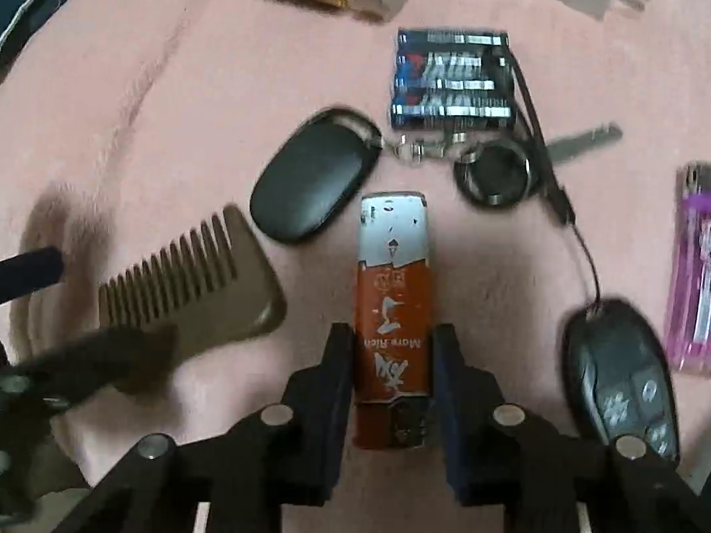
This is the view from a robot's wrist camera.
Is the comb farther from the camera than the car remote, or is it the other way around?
comb
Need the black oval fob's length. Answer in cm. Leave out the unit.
5.7
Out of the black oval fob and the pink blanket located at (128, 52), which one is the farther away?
pink blanket
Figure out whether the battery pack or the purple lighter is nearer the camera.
purple lighter
